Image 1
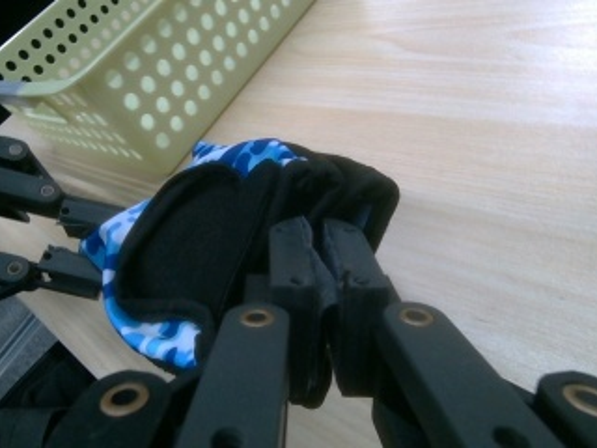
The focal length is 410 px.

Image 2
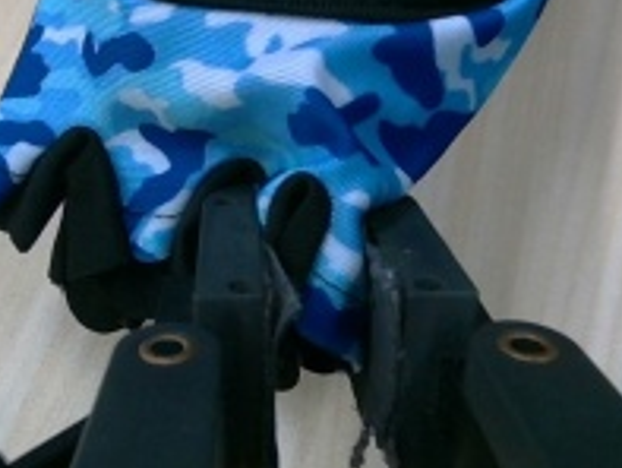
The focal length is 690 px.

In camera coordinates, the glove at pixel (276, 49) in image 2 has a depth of 8.1 centimeters.
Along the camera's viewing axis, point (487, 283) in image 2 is 14.0 centimeters out.
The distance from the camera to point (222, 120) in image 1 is 28.2 centimeters.
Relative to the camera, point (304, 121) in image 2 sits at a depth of 8.4 centimeters.
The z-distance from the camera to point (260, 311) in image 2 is 7.3 centimeters.
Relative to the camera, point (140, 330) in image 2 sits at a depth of 6.9 centimeters.
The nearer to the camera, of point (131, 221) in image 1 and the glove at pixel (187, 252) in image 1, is the glove at pixel (187, 252) in image 1.
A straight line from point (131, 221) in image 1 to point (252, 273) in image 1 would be 6.9 centimeters long.
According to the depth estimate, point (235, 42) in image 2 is 8.2 centimeters from the camera.
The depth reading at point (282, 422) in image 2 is 13.3 centimeters.
